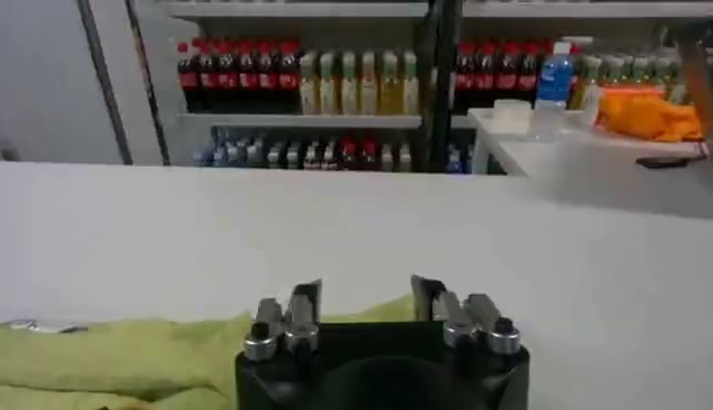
Say which is nearer to the lens: the cloth located at (132, 364) or pixel (240, 136). Return JSON.

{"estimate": "cloth located at (132, 364)"}

Say which is nearer to the lens: pixel (24, 22) or pixel (72, 287). Return JSON.

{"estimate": "pixel (72, 287)"}

Say which is nearer to the lens: pixel (479, 162) or pixel (72, 212). Return JSON.

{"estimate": "pixel (72, 212)"}

Say which is nearer to the lens: pixel (18, 151) or pixel (360, 100). Return JSON.

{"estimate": "pixel (360, 100)"}

